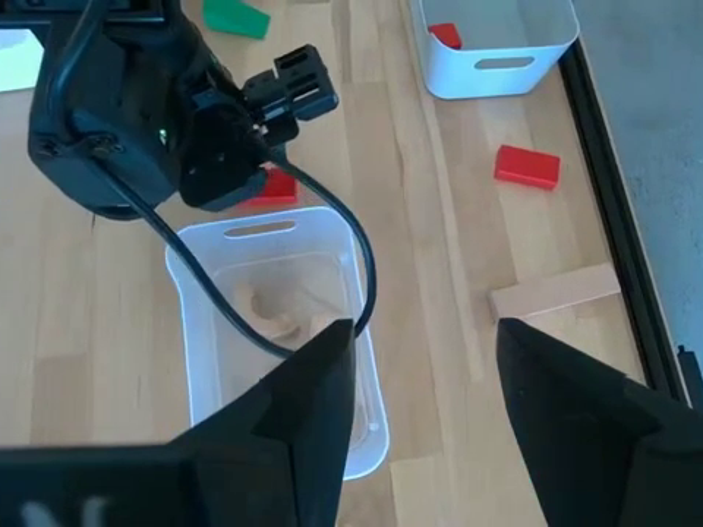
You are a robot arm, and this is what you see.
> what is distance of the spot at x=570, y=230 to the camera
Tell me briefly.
Along the camera's viewing axis, the spot at x=570, y=230 is 451 millimetres out.
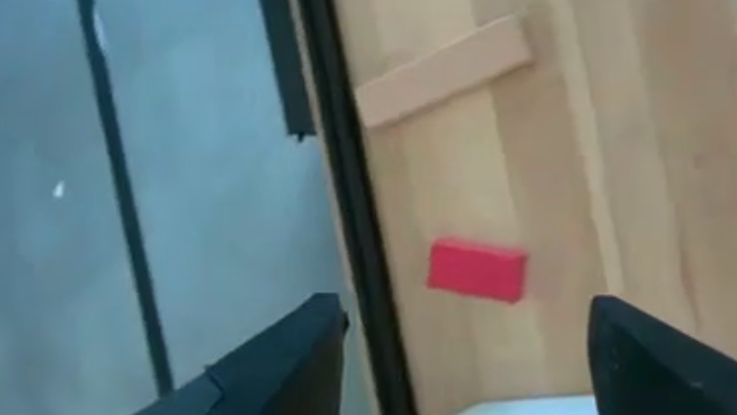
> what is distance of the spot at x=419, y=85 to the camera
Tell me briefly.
Along the camera's viewing axis, the spot at x=419, y=85 is 425 millimetres out.
